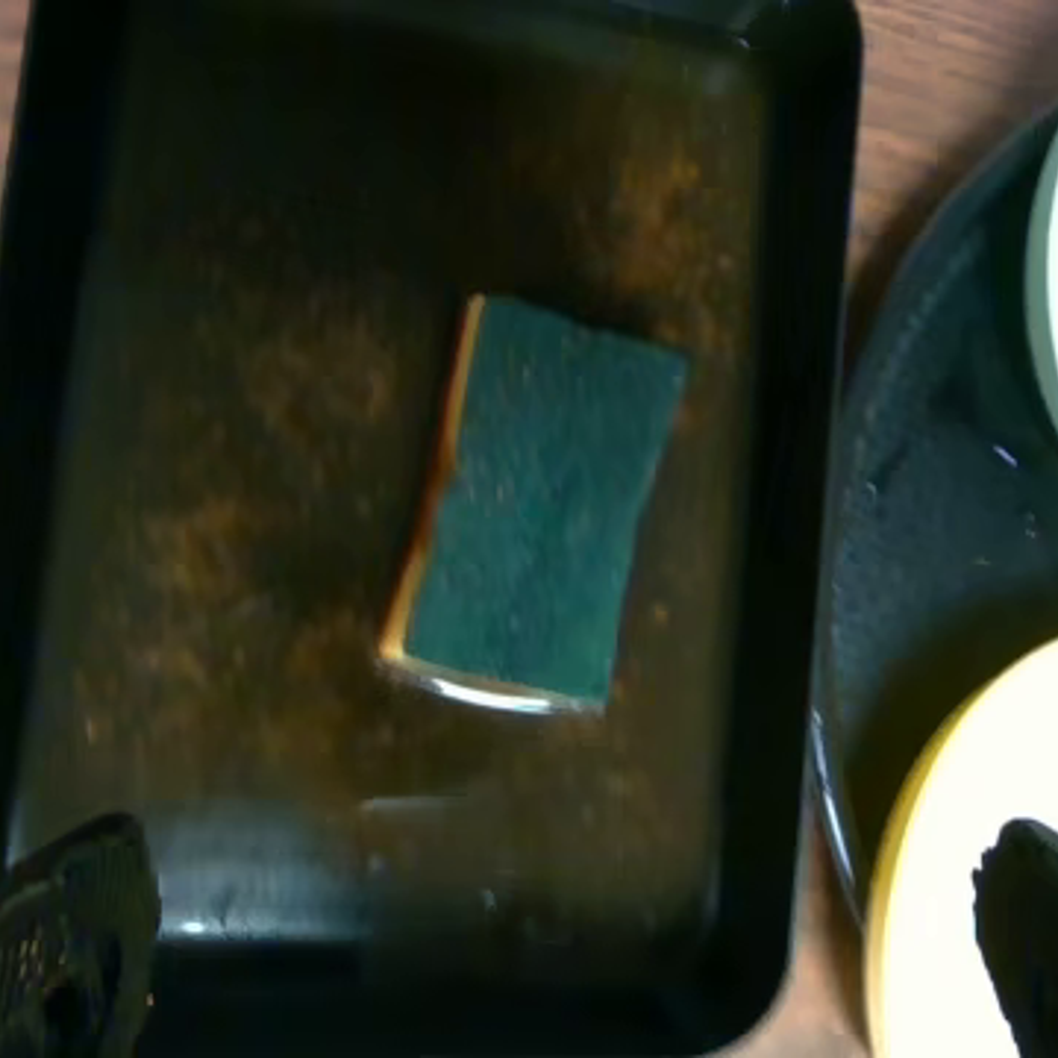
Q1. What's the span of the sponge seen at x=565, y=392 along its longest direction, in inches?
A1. 3.6 in.

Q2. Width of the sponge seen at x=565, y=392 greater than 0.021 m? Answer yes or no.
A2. Yes.

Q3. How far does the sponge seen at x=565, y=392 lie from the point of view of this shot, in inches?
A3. 8.8 in.

